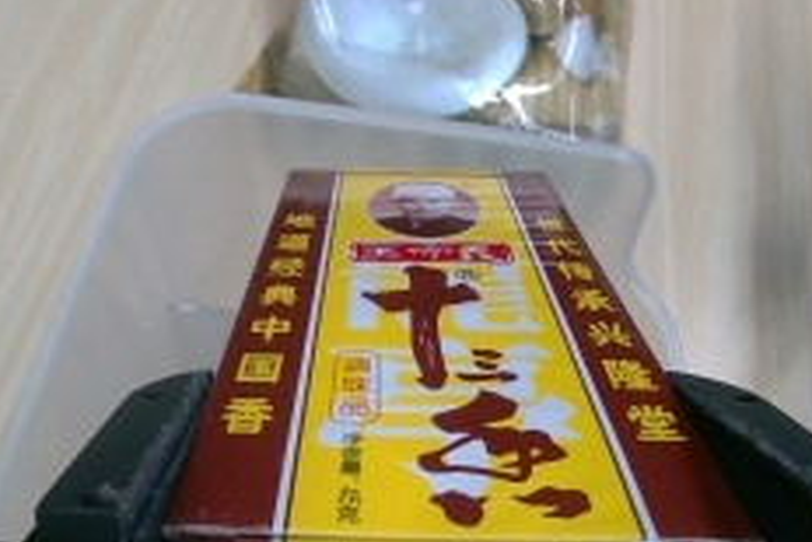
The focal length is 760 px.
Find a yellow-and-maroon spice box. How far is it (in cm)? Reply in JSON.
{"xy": [460, 522], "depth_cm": 7.4}
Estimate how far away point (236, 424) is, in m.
0.086
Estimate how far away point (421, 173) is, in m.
0.175
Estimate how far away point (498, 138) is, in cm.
18.3
